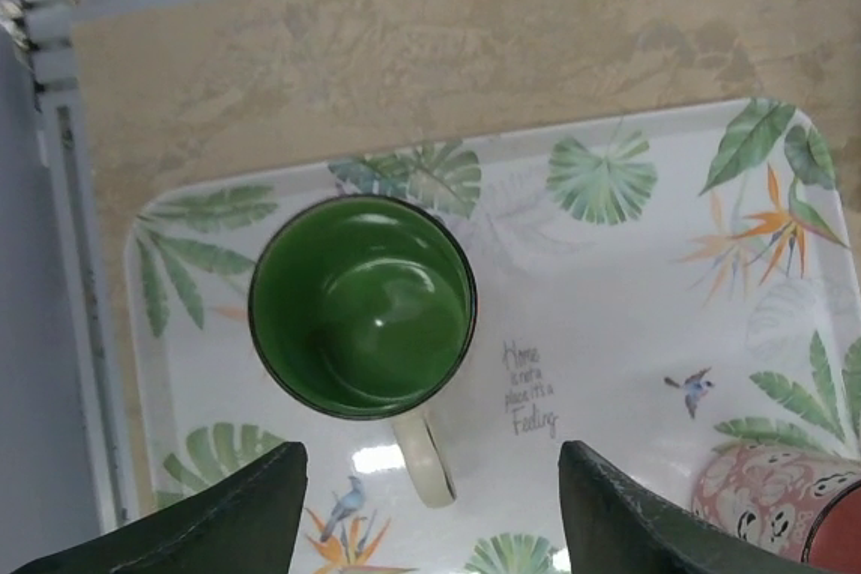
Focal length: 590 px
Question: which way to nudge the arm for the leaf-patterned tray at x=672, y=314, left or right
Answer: The leaf-patterned tray at x=672, y=314? right.

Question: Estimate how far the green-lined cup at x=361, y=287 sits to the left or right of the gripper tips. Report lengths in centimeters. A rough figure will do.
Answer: 5 centimeters left to line up with the green-lined cup at x=361, y=287.

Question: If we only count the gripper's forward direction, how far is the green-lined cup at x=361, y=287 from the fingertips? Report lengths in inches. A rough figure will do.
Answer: Something like 8 inches.

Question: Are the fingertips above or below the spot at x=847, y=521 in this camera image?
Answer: The fingertips appear above the spot at x=847, y=521 in the camera image.

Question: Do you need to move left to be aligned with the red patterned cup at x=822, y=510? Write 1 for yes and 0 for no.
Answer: 0

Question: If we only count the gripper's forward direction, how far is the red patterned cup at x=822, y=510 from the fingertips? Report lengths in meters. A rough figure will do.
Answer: 0.04 meters ahead.

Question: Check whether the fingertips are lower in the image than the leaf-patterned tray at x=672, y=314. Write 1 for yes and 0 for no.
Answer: 1.

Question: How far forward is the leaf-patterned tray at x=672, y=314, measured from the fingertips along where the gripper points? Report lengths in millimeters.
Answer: I'd say 187 millimeters.

